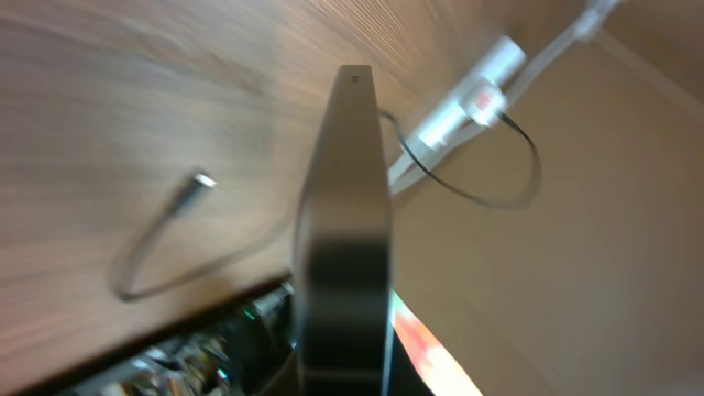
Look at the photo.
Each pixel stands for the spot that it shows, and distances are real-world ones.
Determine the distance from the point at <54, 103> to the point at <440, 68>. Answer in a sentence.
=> The actual distance between the point at <54, 103> and the point at <440, 68> is close to 344 mm.
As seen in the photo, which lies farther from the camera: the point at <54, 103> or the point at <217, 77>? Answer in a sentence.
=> Given the point at <54, 103> and the point at <217, 77>, the farther one from the lens is the point at <217, 77>.
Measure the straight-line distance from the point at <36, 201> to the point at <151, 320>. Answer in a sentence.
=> distance from the point at <36, 201> to the point at <151, 320> is roughly 271 mm
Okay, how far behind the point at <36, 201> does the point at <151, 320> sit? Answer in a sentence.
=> Relative to the point at <36, 201>, the point at <151, 320> is further back by 224 mm.
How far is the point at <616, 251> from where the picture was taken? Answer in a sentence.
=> The point at <616, 251> appears at a camera distance of 772 mm.
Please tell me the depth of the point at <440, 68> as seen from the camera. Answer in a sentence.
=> Looking through the camera, the point at <440, 68> is about 389 mm away.
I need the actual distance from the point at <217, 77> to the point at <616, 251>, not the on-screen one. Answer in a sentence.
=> The distance of the point at <217, 77> from the point at <616, 251> is about 891 mm.
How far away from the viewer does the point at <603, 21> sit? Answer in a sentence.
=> The camera sees the point at <603, 21> at a depth of 726 mm.
